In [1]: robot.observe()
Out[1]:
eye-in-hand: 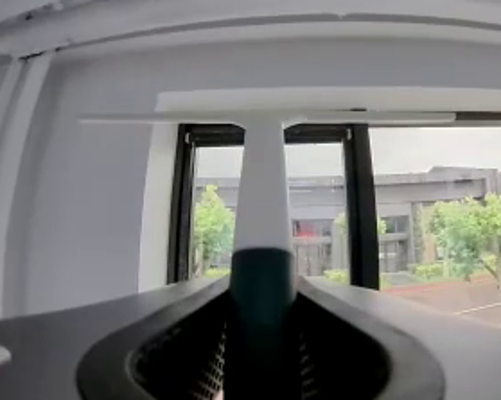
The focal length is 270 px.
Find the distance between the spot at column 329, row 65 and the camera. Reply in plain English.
Roughly 1010 millimetres.
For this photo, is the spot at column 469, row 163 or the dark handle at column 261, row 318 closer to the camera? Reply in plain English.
It's the dark handle at column 261, row 318.
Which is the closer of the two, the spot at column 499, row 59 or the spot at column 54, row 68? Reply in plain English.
Going with the spot at column 499, row 59.
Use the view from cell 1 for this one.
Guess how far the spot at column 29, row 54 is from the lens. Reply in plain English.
Roughly 1001 millimetres from the viewpoint.
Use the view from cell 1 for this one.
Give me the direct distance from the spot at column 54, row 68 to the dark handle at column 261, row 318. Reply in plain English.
Somewhere around 1764 millimetres.
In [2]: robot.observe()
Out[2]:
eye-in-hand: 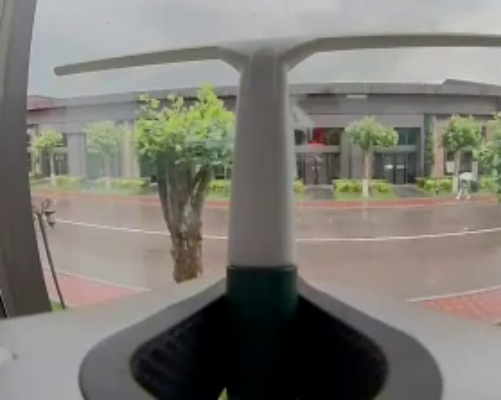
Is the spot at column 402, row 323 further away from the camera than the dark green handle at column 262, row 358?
no
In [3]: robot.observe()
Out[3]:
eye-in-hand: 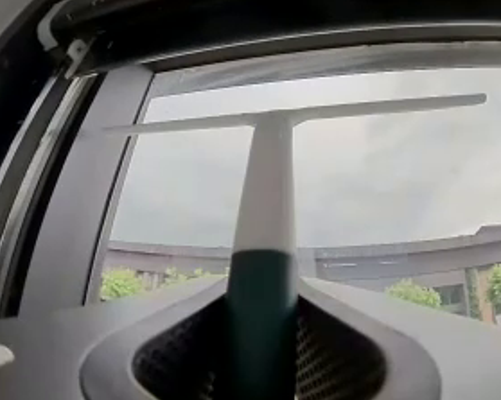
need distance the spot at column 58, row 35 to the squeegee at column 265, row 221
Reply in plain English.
The distance is about 203 millimetres.
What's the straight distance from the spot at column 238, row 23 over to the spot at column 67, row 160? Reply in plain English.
Approximately 141 millimetres.
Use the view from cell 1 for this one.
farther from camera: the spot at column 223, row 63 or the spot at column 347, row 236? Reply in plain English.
It would be the spot at column 347, row 236.
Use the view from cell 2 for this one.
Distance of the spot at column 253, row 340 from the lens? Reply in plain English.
It's about 90 millimetres away.
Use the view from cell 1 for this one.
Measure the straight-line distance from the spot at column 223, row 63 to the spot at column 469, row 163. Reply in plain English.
They're about 1428 millimetres apart.
